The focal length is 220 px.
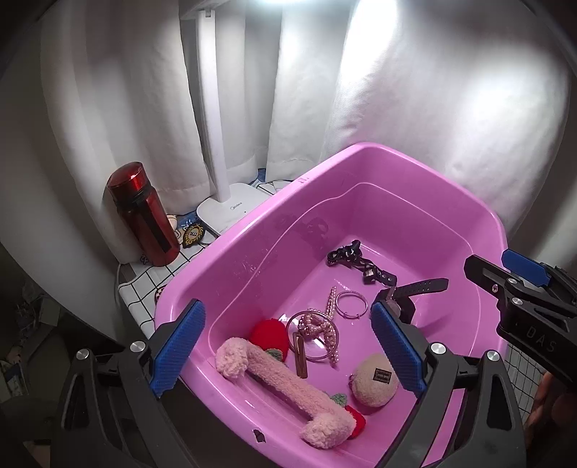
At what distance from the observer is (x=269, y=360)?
0.753ft

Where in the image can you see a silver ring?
[348, 304]

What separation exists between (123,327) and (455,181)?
2.691ft

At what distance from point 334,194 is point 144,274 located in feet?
1.153

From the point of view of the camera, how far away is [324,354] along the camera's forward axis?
0.272 metres

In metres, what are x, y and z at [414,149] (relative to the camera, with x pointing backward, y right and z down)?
(-0.296, 0.204, -0.148)

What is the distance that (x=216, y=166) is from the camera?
14.74 inches

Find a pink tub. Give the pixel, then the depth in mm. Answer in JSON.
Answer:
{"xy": [249, 248], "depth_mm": 184}

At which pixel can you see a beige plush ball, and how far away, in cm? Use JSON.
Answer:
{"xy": [375, 379], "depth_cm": 21.1}

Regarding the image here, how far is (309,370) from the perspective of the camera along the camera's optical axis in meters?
0.258

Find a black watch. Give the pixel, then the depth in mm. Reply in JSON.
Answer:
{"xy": [400, 298], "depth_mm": 261}

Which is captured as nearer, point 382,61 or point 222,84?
point 382,61

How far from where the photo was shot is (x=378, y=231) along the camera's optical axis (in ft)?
1.195

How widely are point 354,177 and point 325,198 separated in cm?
7.5

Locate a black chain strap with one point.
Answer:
(348, 253)

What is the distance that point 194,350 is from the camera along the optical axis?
11.6 cm

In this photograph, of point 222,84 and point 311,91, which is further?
point 311,91

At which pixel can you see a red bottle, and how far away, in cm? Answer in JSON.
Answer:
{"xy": [144, 219], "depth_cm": 27.8}

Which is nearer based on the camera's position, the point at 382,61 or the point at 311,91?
the point at 382,61

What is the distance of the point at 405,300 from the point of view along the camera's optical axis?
0.264 metres

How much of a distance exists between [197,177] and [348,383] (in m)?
0.426

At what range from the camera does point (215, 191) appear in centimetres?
42.9

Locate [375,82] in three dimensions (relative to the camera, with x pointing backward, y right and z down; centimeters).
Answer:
(-20.4, 10.6, -19.2)
